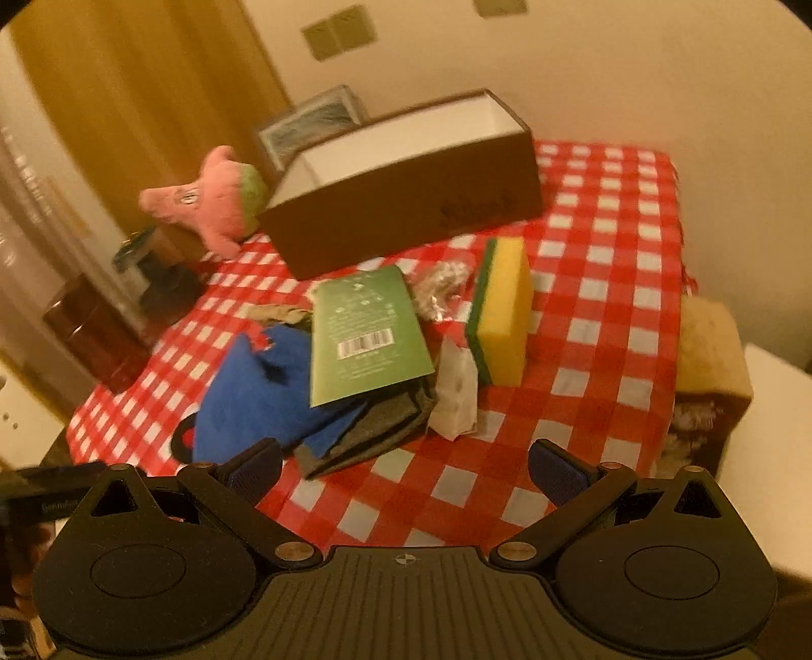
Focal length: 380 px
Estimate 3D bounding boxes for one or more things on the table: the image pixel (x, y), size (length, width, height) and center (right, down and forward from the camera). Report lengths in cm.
1. yellow green sponge: [497, 325], [10.7, 3.7, 6.7], [8.3, -1.3, 30.2] cm
2. gray cloth: [394, 413], [12.2, 3.2, 3.5], [-3.2, 8.3, 28.7] cm

